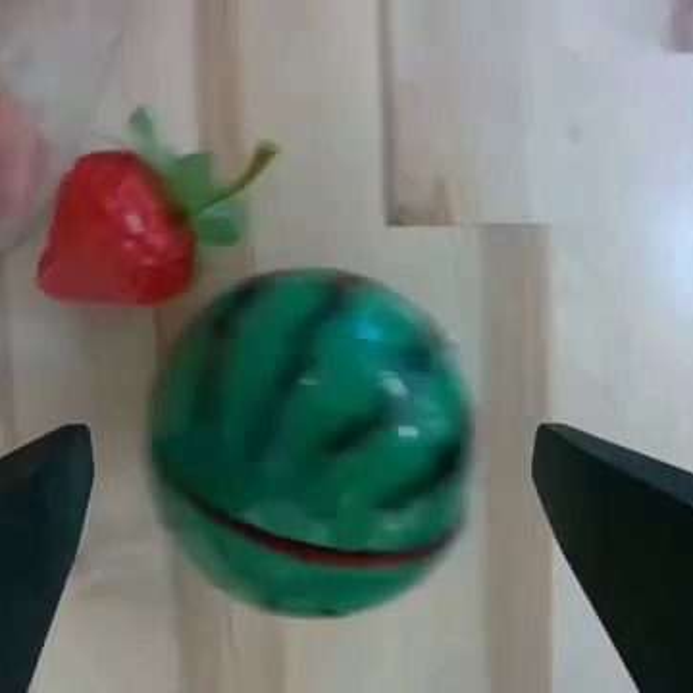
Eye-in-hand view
[request] To push the blurred dark green watermelon ball located at (305, 441) toward the strawberry located at (122, 228), which side of the blurred dark green watermelon ball located at (305, 441) does my hand go on, right or left, from the camera's view?
[reply] Right
[request] If someone accidentally deleted half the image and the strawberry located at (122, 228) survived, which half went, right or left?
[reply] Right
